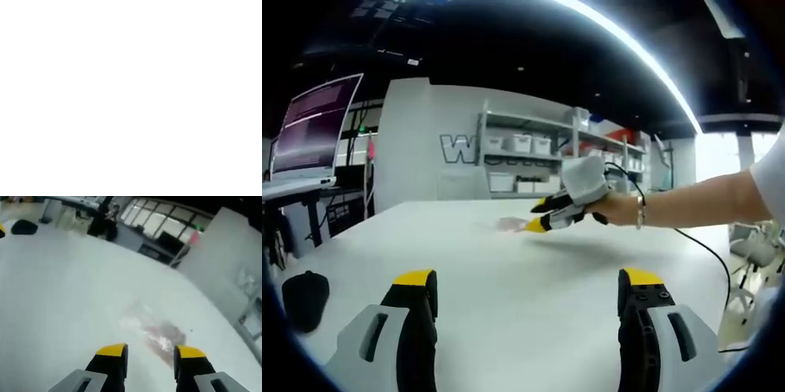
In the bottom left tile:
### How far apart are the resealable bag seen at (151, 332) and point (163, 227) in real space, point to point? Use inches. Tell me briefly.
~168 inches

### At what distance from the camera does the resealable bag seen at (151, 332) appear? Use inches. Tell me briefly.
Around 8 inches.

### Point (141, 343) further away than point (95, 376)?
Yes

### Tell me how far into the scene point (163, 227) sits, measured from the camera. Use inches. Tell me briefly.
Maybe 141 inches.

